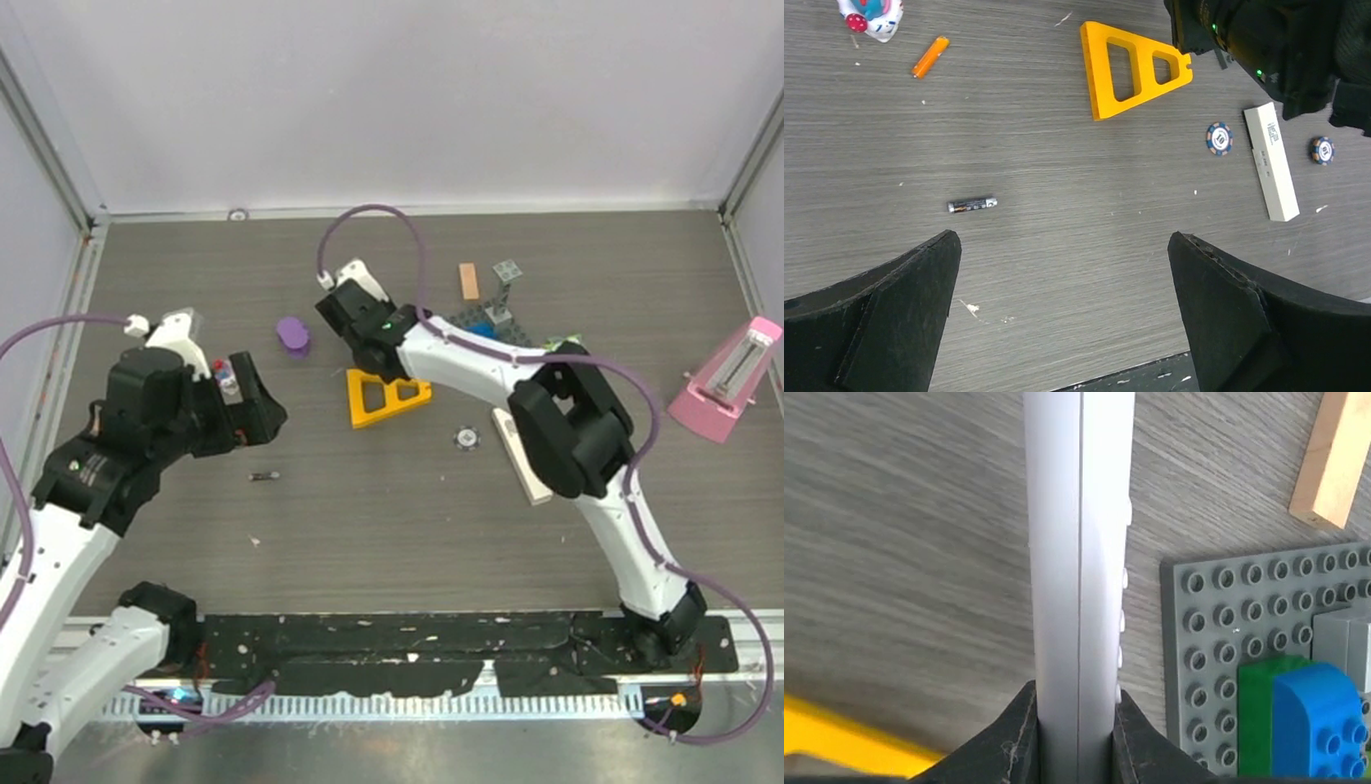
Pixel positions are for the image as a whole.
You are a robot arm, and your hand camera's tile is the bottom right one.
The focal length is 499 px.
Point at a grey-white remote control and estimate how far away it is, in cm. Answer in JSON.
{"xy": [1081, 536], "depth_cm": 8.5}
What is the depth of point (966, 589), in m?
0.17
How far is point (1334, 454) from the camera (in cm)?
22.3
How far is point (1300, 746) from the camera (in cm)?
19.7
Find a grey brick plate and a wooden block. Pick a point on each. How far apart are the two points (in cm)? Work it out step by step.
Grey brick plate: at (1263, 651), depth ≈ 22.7 cm
Wooden block: at (1340, 441), depth ≈ 22.4 cm
Difference across the image ≈ 10.1 cm
Depth difference = 22.7 - 22.4 = 0.3 cm
Total distance = √(difference across the image² + depth difference²) = √(10.1² + 0.3²) = 10.1 cm
